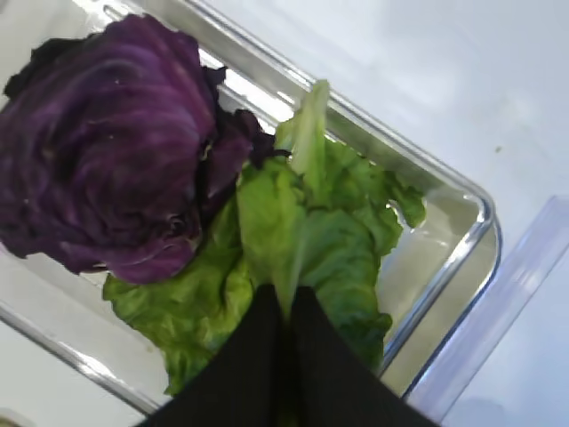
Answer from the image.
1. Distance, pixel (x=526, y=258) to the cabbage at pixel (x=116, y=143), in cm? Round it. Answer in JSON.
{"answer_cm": 19}
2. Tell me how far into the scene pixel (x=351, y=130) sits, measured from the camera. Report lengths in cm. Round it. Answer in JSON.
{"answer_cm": 18}
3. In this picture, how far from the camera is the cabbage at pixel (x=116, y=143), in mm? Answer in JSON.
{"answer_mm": 164}
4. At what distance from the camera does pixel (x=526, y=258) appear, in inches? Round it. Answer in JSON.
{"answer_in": 8}
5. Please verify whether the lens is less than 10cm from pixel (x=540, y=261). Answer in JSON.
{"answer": false}
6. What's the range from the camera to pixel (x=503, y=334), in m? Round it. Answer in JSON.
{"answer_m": 0.21}
